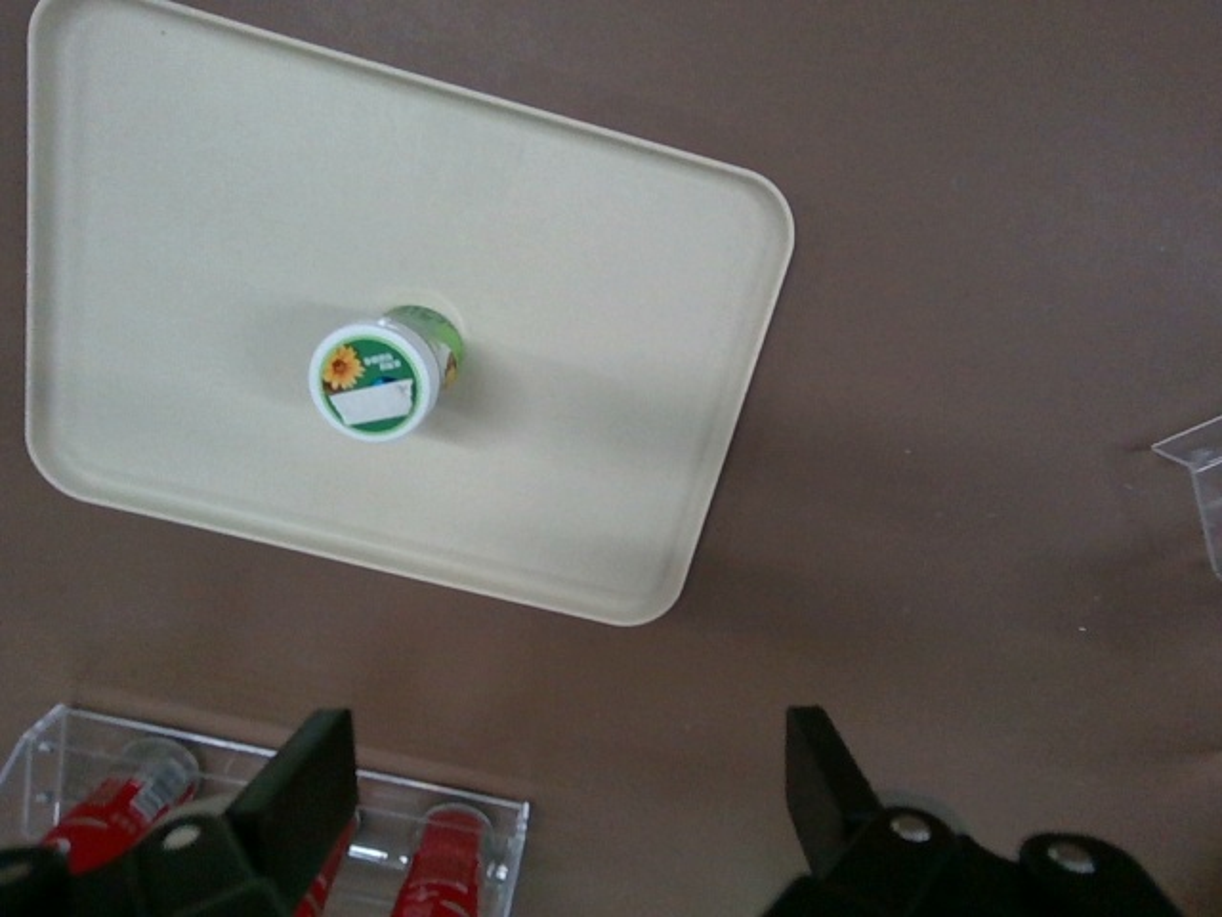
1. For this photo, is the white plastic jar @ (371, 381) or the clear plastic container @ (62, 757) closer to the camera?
white plastic jar
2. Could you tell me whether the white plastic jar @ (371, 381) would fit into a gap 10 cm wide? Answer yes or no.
yes
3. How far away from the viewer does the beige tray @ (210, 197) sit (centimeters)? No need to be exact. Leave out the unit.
38
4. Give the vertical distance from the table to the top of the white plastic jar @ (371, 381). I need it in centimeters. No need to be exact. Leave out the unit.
9
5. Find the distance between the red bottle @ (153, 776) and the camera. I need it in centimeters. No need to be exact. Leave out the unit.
45
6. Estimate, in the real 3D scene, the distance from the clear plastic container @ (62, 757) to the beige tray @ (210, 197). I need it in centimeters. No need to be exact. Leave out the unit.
39
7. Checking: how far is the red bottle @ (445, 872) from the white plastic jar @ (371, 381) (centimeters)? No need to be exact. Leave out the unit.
31
